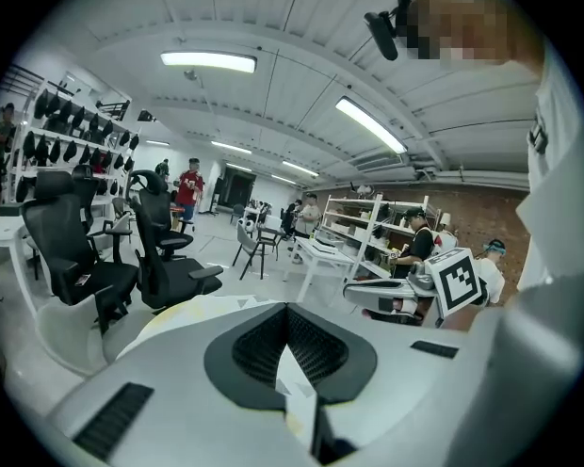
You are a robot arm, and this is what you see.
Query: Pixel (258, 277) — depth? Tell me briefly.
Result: Measured from the camera, pixel (258, 277) is 212 cm away.
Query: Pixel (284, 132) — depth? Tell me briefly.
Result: Measured from the camera, pixel (284, 132) is 252 cm away.
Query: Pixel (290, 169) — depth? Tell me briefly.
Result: Measured from the camera, pixel (290, 169) is 472 cm away.
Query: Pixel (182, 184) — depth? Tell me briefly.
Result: Measured from the camera, pixel (182, 184) is 217 cm away.
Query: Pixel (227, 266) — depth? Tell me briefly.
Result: Measured from the camera, pixel (227, 266) is 210 cm away.
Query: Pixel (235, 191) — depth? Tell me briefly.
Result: Measured from the camera, pixel (235, 191) is 497 cm away.
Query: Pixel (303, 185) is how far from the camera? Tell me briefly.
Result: The camera's distance to pixel (303, 185) comes out to 493 cm.
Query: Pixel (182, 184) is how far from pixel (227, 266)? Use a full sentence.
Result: Measured in 3D, the distance from pixel (227, 266) to pixel (182, 184) is 179 cm.
